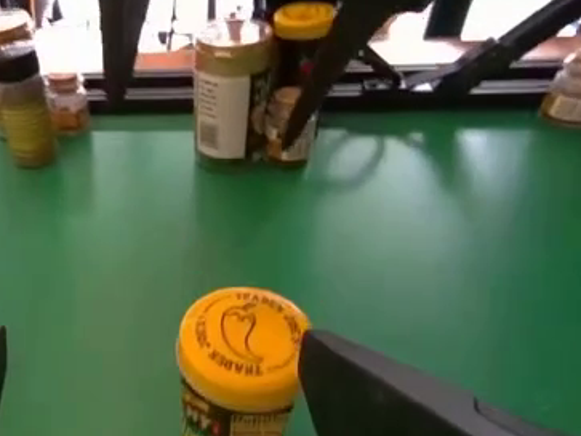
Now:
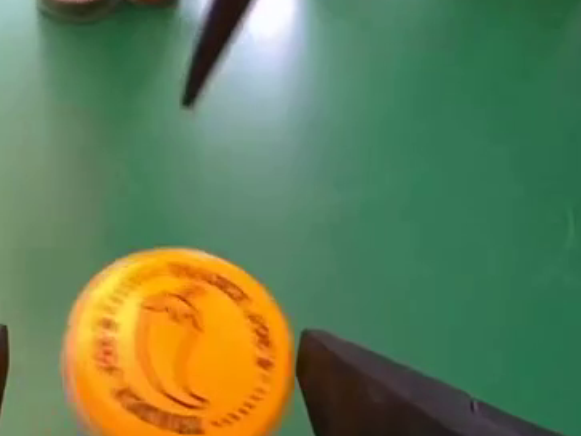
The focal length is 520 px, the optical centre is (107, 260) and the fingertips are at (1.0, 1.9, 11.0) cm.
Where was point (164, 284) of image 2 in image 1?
[231, 302]
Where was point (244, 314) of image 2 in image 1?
[282, 317]
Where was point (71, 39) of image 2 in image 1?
[218, 183]
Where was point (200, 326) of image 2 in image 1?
[254, 322]
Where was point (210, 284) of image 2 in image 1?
[261, 302]
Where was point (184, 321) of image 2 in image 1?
[245, 320]
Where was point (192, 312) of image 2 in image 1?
[248, 315]
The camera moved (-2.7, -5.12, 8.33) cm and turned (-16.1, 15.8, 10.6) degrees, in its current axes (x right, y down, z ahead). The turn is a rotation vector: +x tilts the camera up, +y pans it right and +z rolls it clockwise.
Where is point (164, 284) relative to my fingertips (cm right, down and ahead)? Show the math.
Same point in image 1: (231, 302)
Lens distortion: small
With the camera's turn undone = (231, 302) rotated by (16.1, -15.8, -10.6) degrees = (78, 145)
Disparity in y = 145 − 284 = -139 px
Pixels from centre = 145 − 260 = -115 px
Depth = (focal length × move down − pixels from centre × move ahead) / disparity = (520 × (-5.12) − (-115) × 8.33) / (-139) = (-2662.4 − (-957.95)) / (-139) = -1704.45 / (-139) = 12.3 cm
Right of the camera = (x − centre x) × depth / focal length = (164 − 107) × 12.3 / 520 = 1.3 cm
Down from the camera = (y − centre y) × depth / focal length = (284 − 260) × 12.3 / 520 = 0.6 cm
From the fingertips = (right, down, depth) − fingertips = (1.3, 0.6, 12.3) − (1.0, 1.9, 11.0) = (0.3, -1.3, 1.3) cm
Between the fingers? no
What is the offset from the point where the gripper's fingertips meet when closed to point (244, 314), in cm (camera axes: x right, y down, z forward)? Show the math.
Same point in image 1: (282, 317)
Lens distortion: small
With the camera's turn undone = (282, 317) rotated by (16.1, -15.8, -10.6) degrees = (128, 151)
Disparity in y = 151 − 314 = -163 px
Pixels from centre = 151 − 260 = -109 px
Depth = (focal length × move down − pixels from centre × move ahead) / disparity = (520 × (-5.12) − (-109) × 8.33) / (-163) = (-2662.4 − (-907.97)) / (-163) = -1754.43 / (-163) = 10.8 cm
Right of the camera = (x − centre x) × depth / focal length = (244 − 107) × 10.8 / 520 = 2.8 cm
Down from the camera = (y − centre y) × depth / focal length = (314 − 260) × 10.8 / 520 = 1.1 cm
From the fingertips = (right, down, depth) − fingertips = (2.8, 1.1, 10.8) − (1.0, 1.9, 11.0) = (1.8, -0.8, -0.2) cm
Between the fingers? yes
